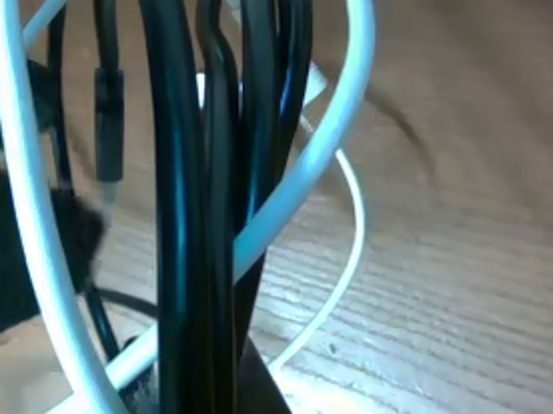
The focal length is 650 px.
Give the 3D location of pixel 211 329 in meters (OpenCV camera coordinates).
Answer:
(-0.007, 0.013, 0.073)

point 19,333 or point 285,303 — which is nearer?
point 285,303

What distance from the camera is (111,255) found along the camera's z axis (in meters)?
0.284

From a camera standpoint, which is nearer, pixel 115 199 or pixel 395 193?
pixel 395 193

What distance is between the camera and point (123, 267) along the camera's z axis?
28.2cm

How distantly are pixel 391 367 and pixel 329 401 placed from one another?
28mm

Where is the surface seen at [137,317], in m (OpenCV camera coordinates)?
(-0.061, 0.048, 0.281)

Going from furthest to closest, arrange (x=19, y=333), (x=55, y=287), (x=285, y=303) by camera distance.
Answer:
(x=19, y=333) → (x=285, y=303) → (x=55, y=287)

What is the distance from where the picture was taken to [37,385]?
30.0 cm

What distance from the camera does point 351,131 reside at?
0.252m

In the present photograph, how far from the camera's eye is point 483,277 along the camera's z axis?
24.2cm

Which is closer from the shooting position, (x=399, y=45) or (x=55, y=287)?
(x=55, y=287)

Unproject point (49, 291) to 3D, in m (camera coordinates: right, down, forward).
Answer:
(-0.028, 0.010, 0.076)

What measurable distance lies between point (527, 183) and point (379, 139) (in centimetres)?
5.1

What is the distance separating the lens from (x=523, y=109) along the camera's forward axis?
236 millimetres

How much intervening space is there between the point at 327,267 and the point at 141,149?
9.2cm

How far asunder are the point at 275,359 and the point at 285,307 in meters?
0.021

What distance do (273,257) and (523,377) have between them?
9.6cm

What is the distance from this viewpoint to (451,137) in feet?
0.796

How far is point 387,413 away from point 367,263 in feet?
0.183

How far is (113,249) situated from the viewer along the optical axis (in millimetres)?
283

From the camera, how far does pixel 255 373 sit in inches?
3.29

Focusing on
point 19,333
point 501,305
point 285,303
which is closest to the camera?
point 501,305
